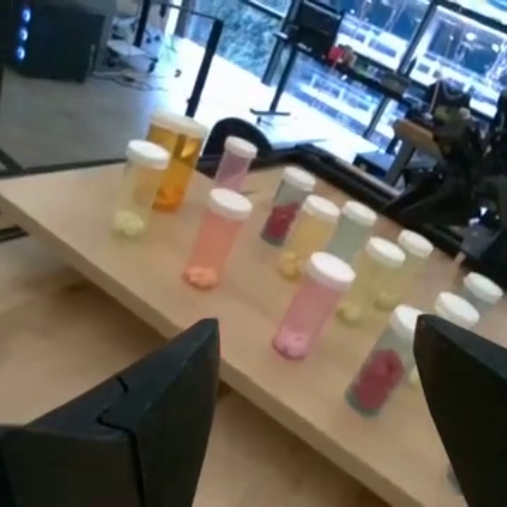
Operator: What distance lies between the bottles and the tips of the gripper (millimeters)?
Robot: 143 mm
